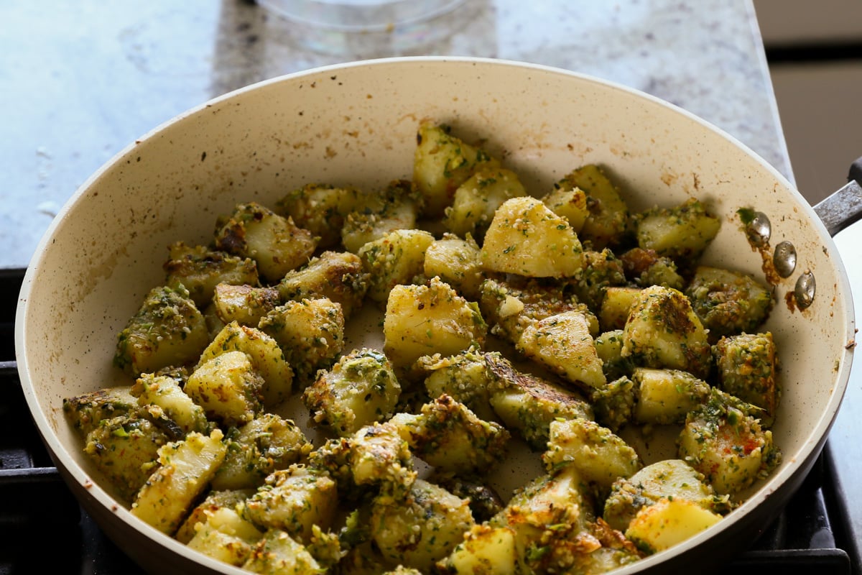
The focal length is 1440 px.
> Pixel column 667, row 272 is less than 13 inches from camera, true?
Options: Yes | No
No
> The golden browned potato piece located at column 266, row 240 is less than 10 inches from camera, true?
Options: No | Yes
No
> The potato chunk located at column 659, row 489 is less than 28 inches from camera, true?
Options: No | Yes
Yes
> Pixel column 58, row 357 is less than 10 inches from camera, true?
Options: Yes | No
No
